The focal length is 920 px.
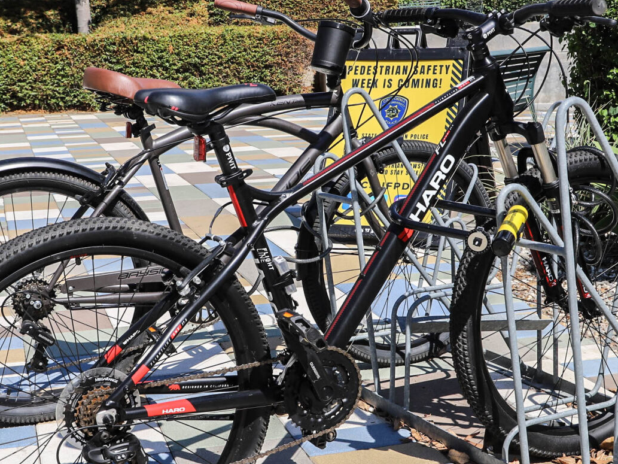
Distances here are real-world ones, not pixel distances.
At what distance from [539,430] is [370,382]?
0.98m

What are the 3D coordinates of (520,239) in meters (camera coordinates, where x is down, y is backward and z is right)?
(0.02, -2.90, 0.67)

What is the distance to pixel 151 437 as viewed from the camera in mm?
3188

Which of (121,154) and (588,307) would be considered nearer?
(588,307)

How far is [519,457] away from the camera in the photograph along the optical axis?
297 cm

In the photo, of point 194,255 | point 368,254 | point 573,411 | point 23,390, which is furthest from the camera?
point 368,254

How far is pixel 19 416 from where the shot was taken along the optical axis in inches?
130

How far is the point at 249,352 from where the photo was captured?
2.53 meters

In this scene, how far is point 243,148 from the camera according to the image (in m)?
10.8

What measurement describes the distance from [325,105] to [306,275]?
2.65 feet

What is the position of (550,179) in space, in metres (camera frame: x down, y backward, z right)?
(-0.16, -2.81, 0.74)

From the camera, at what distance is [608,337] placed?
3282mm

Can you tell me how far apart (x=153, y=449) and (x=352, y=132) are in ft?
4.25

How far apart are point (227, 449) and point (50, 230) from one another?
82 cm

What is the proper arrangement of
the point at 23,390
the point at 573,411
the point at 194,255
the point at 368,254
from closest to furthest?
the point at 194,255
the point at 573,411
the point at 23,390
the point at 368,254

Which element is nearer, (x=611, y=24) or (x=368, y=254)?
(x=611, y=24)

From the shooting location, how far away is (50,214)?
5159 millimetres

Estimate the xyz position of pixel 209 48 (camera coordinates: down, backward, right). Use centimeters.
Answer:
(-336, -1684, -183)

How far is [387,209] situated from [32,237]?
118cm

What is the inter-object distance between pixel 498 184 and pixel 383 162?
191 cm

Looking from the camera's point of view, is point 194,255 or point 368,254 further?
point 368,254

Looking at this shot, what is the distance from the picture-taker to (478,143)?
134 inches

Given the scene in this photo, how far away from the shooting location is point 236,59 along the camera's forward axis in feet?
55.7
